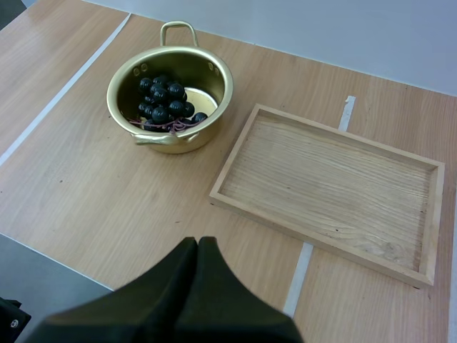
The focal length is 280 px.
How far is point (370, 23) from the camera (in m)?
0.390
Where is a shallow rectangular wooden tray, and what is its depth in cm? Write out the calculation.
Position in the image: (328, 179)
Edges: (234, 145), (439, 229)
Size in the image = sqrt((439 - 234)^2 + (229 - 145)^2) = 222 px
Actual size ≈ 26.3 cm
Distance from the camera = focal length * actual size / size in the image = 280 * 26.3 / 222 = 33.2 cm
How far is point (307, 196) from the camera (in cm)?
35.3
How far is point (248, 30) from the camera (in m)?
0.482
